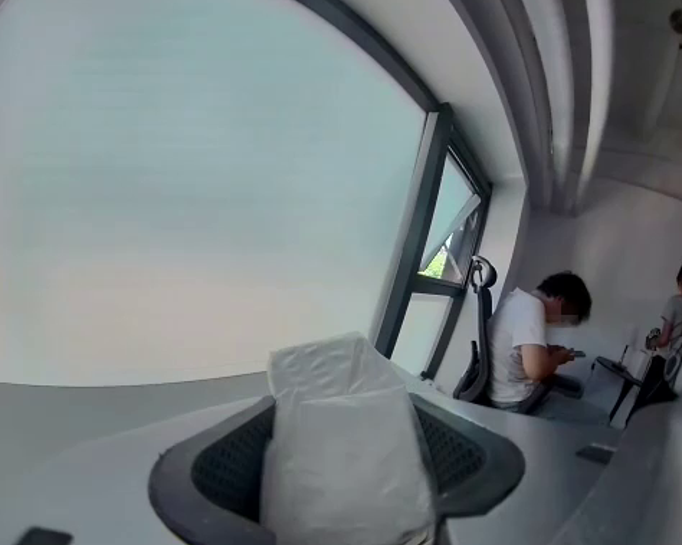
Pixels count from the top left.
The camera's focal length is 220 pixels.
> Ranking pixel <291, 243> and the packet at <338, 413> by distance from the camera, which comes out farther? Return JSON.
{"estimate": "pixel <291, 243>"}
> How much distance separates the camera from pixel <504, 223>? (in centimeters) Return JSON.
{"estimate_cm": 133.9}
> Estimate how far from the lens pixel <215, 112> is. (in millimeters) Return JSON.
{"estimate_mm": 419}
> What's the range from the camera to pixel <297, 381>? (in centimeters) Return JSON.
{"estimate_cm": 9.1}
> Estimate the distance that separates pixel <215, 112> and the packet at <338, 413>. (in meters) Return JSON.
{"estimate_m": 0.636}
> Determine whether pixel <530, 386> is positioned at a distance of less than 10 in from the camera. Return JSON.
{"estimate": false}
